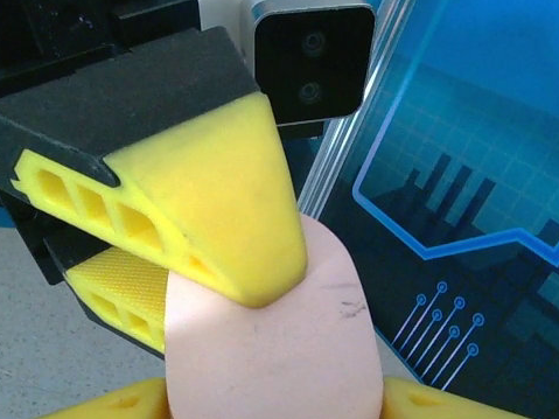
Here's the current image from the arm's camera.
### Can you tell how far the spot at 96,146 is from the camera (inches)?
The depth is 3.0 in.

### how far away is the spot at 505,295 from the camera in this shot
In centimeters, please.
Roughly 61.8 cm.

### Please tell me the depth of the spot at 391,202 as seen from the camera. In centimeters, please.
Maybe 80.9 cm.

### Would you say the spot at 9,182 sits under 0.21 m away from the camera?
Yep

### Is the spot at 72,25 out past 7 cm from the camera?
Yep

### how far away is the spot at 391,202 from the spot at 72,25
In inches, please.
Straight line: 29.3 in.

